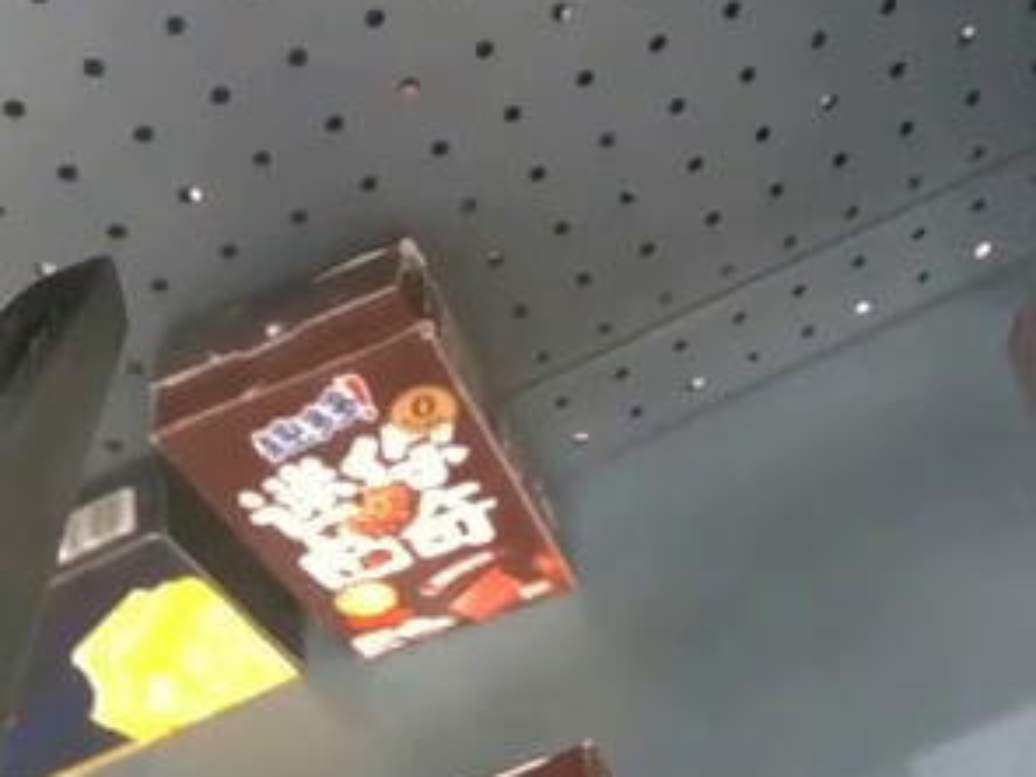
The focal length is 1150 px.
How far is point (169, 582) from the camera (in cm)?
39.9
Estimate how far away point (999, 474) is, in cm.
41.0
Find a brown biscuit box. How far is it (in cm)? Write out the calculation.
Pixel: (330, 442)
Opposite edges: (237, 528), (481, 405)
Span in pixels = √((481 - 237)² + (528 - 405)²) = 273 px
Actual span ≈ 9.3 cm
Distance from the camera = focal length × actual span / span in pixels = 1150 × 9.3 / 273 = 39.2 cm
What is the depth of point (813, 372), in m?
0.47
